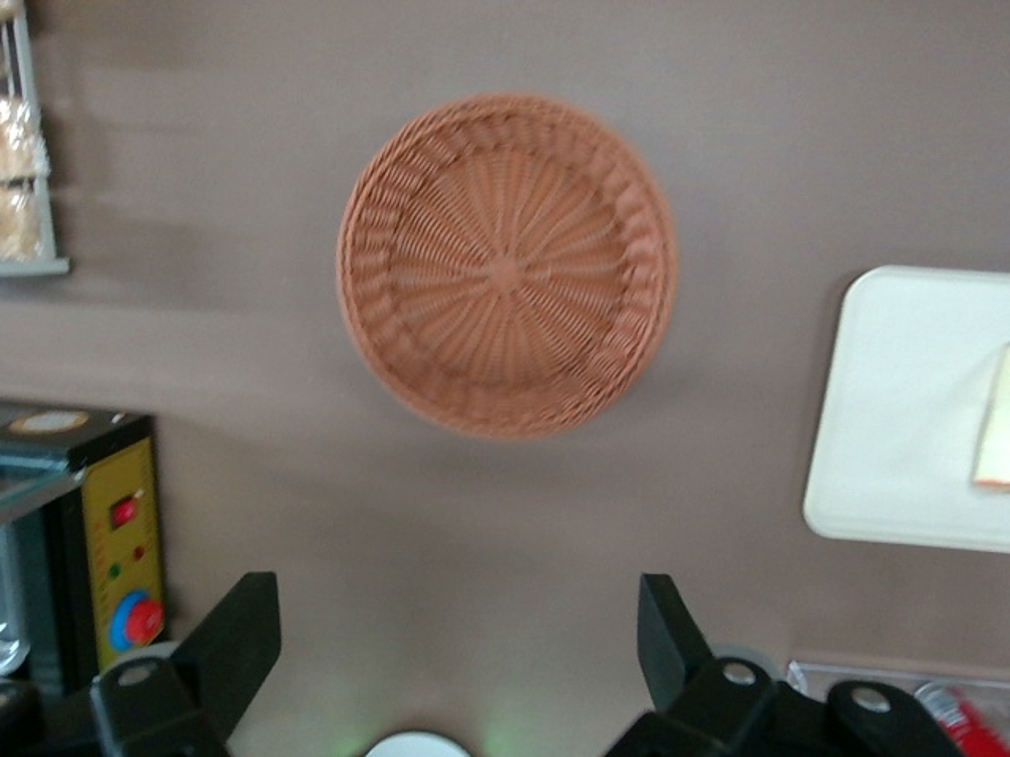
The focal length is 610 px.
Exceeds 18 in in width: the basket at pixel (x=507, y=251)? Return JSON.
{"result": false}
